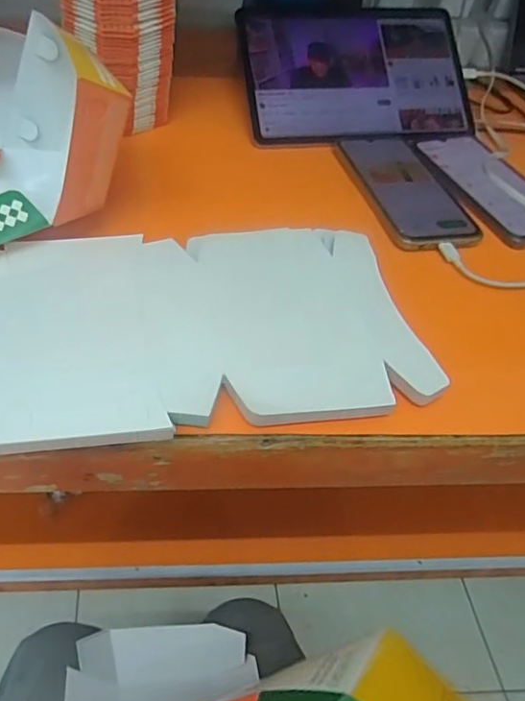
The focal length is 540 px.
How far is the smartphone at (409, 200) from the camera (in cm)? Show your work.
Opposite edges: (337, 143), (481, 237)
Physical size across the line of sight ≈ 16.5 cm
Apparent size = sqrt((481 - 337)^2 + (237 - 143)^2) = 172 px
Distance from the camera = focal length * physical size / apparent size = 540 * 16.5 / 172 = 51.8 cm
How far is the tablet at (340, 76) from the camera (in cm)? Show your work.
Opposite edges: (244, 76), (462, 68)
Physical size across the line of sight ≈ 23.9 cm
Apparent size = sqrt((462 - 244)^2 + (76 - 68)^2) = 218 px
Distance from the camera = focal length * physical size / apparent size = 540 * 23.9 / 218 = 59.2 cm
